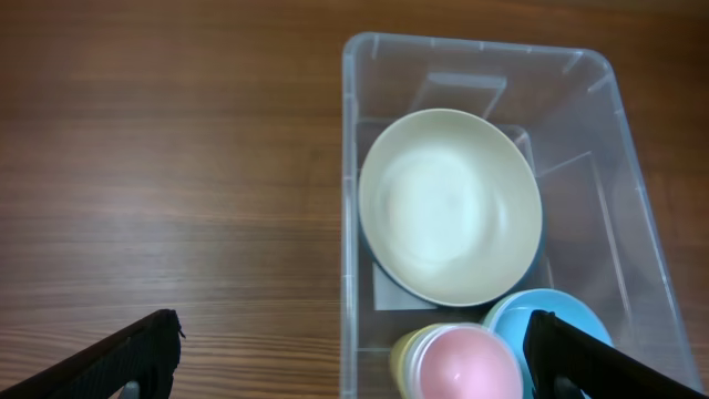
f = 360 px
1. Can you tell me how I should move the hand, sideways, vertically and forward or back, to get to the container at (540,89)? (in centimetres) Round it. Don't use digits.
Right: twenty-one centimetres, up: one centimetre, forward: thirty-five centimetres.
